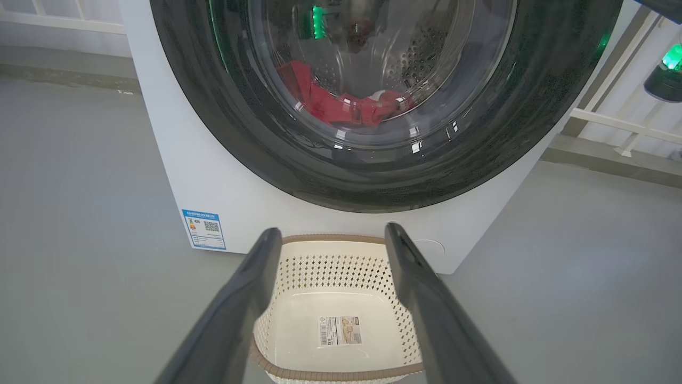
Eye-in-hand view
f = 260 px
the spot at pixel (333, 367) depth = 41 centimetres
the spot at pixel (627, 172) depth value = 113 centimetres
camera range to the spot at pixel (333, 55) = 36 centimetres
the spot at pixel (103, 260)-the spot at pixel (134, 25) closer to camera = the spot at pixel (134, 25)
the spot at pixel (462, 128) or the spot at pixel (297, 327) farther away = the spot at pixel (297, 327)
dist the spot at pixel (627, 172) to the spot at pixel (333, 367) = 156 centimetres
